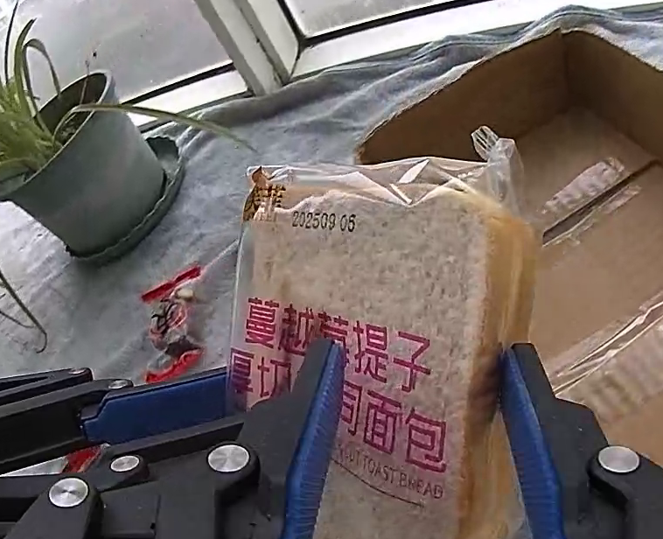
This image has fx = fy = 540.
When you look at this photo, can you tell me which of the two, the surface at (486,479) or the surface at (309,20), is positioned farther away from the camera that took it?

The surface at (309,20) is further.

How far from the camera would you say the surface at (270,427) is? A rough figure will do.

The depth is 10 cm.

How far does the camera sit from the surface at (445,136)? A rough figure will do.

It's 32 cm away.

